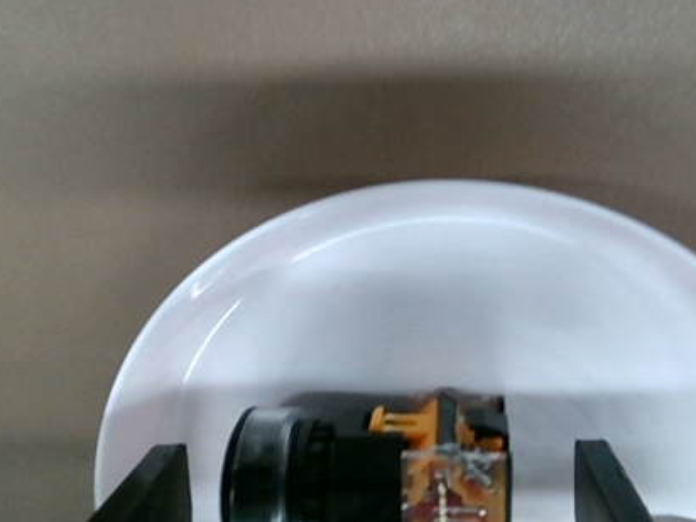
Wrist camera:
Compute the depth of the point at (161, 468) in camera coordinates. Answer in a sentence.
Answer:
The camera is 145 mm from the point at (161, 468).
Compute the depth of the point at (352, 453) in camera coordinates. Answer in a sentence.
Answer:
The camera is 155 mm from the point at (352, 453).
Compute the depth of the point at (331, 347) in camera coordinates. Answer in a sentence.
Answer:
The camera is 169 mm from the point at (331, 347).
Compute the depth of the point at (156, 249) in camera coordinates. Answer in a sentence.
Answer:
The camera is 178 mm from the point at (156, 249).
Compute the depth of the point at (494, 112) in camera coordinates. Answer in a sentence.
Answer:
The camera is 151 mm from the point at (494, 112).
